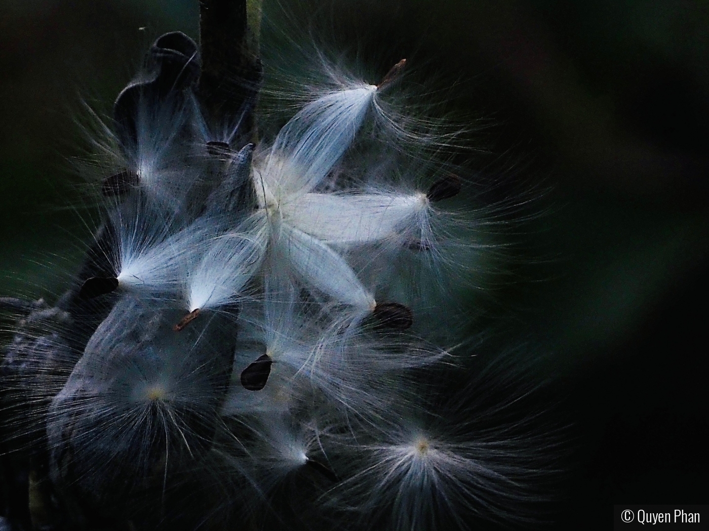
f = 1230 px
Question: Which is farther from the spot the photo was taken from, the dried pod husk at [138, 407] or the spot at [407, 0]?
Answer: The spot at [407, 0].

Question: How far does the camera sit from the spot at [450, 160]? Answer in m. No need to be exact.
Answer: Maybe 0.29 meters.

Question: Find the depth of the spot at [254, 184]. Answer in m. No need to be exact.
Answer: I'd say 0.26 meters.

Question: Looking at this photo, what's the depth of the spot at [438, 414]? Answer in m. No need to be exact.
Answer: About 0.29 meters.

